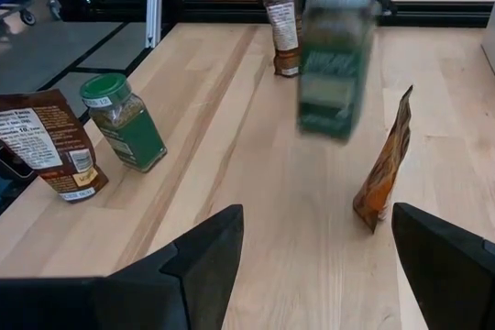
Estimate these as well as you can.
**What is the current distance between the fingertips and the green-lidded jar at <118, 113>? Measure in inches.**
10.6 in

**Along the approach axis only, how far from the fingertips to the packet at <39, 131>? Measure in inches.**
7.0 in

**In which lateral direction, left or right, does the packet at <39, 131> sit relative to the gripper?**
left

